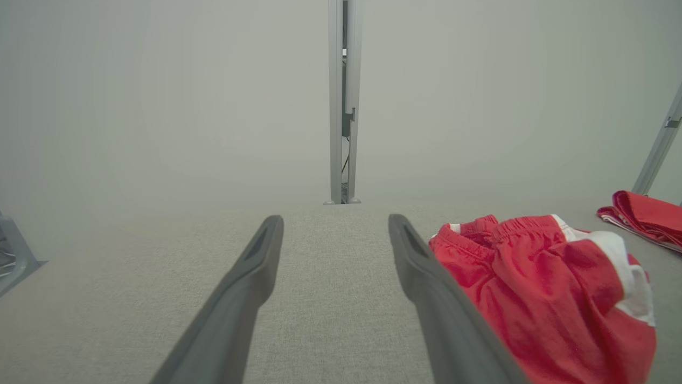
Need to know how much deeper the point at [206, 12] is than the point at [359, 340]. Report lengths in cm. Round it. 36 cm.
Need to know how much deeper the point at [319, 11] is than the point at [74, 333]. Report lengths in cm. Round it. 39 cm.
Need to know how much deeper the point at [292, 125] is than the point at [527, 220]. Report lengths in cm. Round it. 46 cm.
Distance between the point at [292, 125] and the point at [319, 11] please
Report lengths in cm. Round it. 27 cm.
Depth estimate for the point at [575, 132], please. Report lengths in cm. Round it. 77 cm.
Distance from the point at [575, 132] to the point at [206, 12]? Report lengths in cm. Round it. 103 cm.
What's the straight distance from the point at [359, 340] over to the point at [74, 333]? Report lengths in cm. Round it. 25 cm.
